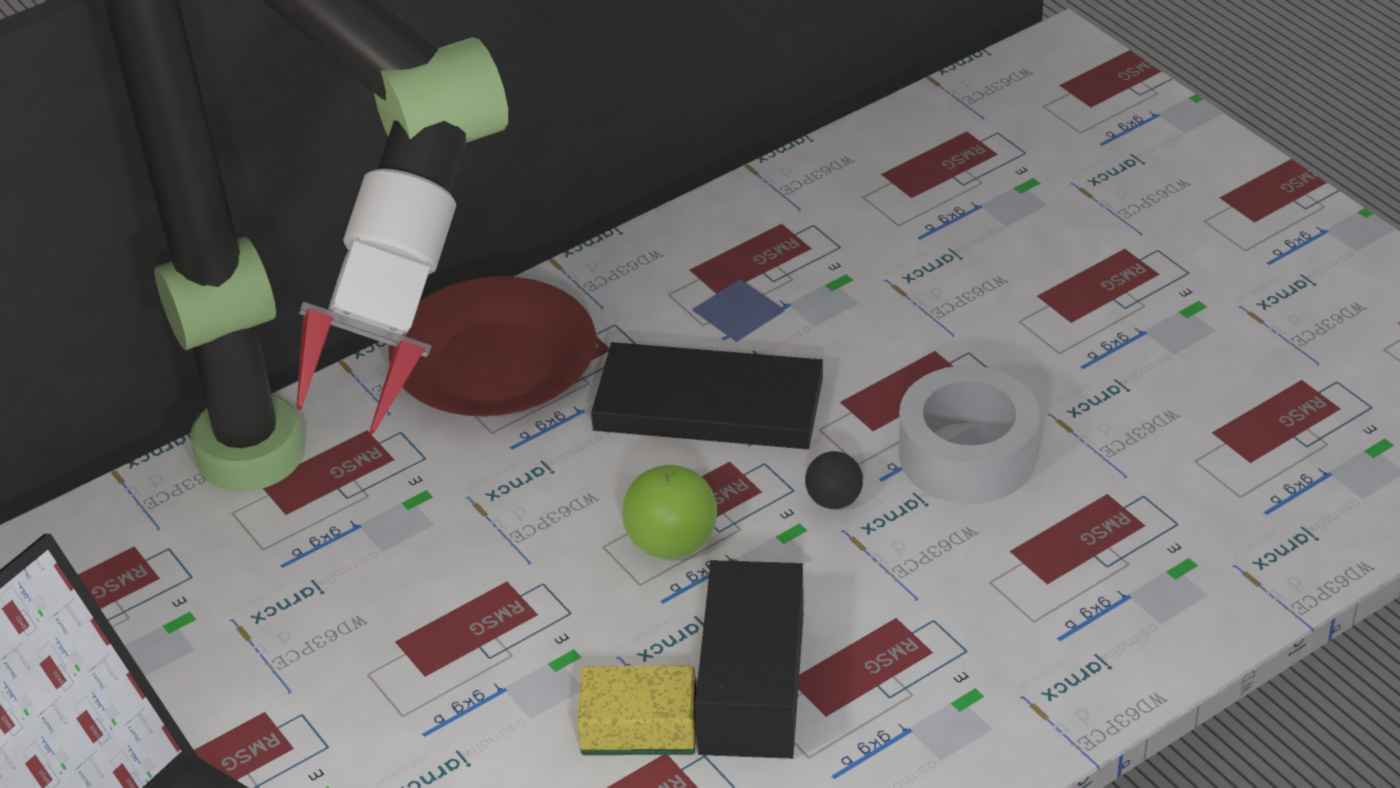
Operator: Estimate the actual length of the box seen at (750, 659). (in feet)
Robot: 0.5
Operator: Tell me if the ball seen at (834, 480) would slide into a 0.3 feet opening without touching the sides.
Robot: yep
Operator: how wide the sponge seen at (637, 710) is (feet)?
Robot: 0.3
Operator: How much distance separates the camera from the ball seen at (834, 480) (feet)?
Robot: 6.9
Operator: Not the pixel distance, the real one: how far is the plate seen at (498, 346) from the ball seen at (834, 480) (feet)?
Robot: 1.2
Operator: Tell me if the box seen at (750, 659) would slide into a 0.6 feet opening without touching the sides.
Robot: yep
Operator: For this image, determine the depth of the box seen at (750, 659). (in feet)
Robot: 6.4
